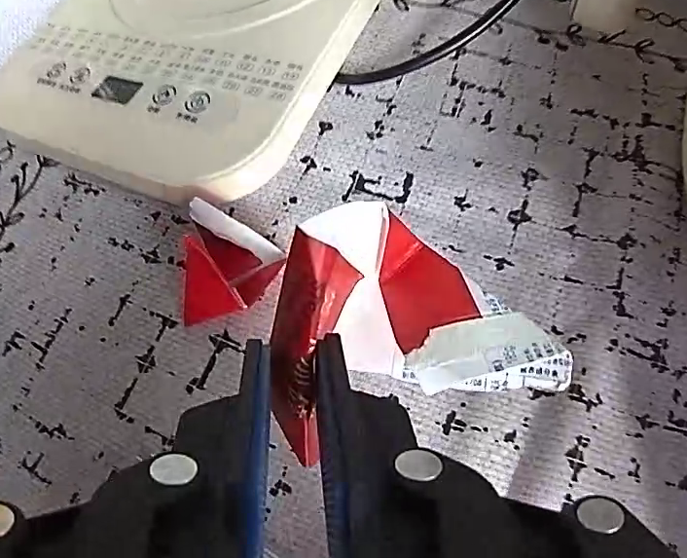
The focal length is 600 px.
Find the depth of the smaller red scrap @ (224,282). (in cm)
19.5cm
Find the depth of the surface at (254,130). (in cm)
21.5cm
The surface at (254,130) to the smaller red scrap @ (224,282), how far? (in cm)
6.0cm
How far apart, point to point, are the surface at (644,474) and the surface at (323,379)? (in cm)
12.8cm
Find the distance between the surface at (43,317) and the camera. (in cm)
22.6cm
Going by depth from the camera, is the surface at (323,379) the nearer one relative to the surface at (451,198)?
yes
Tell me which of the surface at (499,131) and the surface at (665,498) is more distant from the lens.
the surface at (499,131)
